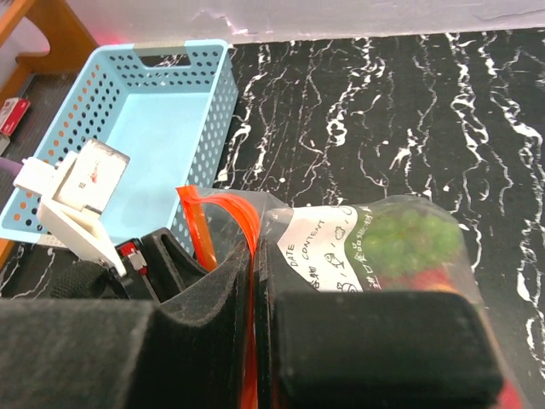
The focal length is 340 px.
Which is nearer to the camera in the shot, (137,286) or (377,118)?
(137,286)

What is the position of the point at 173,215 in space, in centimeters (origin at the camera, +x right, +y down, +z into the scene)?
(-9.8, 0.7, 33.0)

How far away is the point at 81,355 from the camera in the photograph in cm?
3.5

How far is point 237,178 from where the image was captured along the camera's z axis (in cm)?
43.2

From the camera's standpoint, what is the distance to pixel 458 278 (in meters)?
0.331

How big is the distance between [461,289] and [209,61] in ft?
1.347

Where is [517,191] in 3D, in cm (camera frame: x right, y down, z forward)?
(26.3, -1.8, 35.7)

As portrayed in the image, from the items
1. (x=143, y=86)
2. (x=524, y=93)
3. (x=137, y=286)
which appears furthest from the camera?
(x=143, y=86)

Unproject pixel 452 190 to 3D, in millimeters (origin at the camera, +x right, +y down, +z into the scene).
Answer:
(200, -19, 371)

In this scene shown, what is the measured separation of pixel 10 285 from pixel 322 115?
46.3 centimetres

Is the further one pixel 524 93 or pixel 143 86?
pixel 143 86

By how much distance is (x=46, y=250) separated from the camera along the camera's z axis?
0.439 metres

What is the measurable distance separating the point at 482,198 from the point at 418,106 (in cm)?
14.4

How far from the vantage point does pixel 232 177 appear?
0.434 metres

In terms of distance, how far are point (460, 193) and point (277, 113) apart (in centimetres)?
25.3

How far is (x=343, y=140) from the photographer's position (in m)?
0.428

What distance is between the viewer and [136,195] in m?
0.449

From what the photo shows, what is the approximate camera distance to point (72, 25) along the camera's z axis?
496mm

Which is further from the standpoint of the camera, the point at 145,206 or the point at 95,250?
the point at 145,206

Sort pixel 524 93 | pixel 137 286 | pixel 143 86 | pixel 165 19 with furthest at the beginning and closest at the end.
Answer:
pixel 165 19
pixel 143 86
pixel 524 93
pixel 137 286

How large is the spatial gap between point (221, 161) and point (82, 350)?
16.67 inches

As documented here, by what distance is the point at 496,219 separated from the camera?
0.348m

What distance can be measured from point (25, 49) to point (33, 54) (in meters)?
0.027
